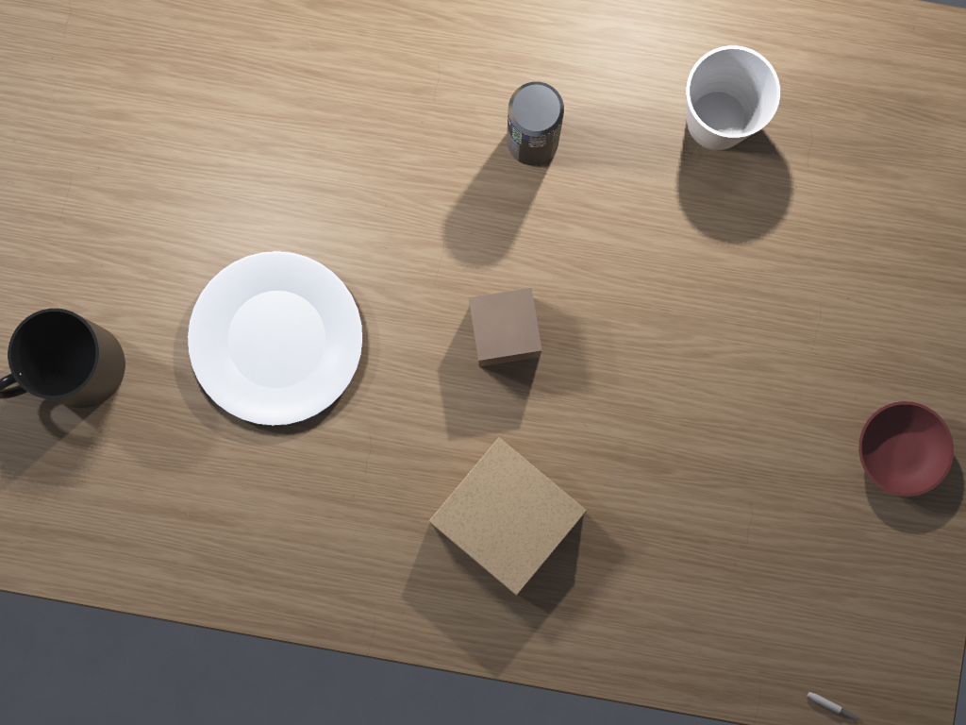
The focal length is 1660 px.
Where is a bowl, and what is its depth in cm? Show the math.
Location: (906, 448)
Endpoints: (858, 448), (953, 448)
Size in the image = 953 - 858 = 95 px
Real size ≈ 9.2 cm
Depth = focal length · real size / size in the image = 1660 · 9.2 / 95 = 160.8 cm
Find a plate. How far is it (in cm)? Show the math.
Location: (274, 338)
Endpoints: (236, 415), (314, 260)
Size in the image = √((314 - 236)² + (415 - 260)²) = 174 px
Real size ≈ 17.4 cm
Depth = focal length · real size / size in the image = 1660 · 17.4 / 174 = 166.0 cm
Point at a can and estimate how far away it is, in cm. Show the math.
Location: (534, 123)
Endpoints: (508, 119), (561, 128)
Size in the image = √((561 - 508)² + (128 - 119)²) = 54 px
Real size ≈ 5.1 cm
Depth = focal length · real size / size in the image = 1660 · 5.1 / 54 = 156.8 cm
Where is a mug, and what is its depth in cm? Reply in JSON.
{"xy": [63, 360], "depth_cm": 167.4}
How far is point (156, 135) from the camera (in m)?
1.701
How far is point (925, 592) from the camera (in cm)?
165.0
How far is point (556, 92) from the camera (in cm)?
156.8
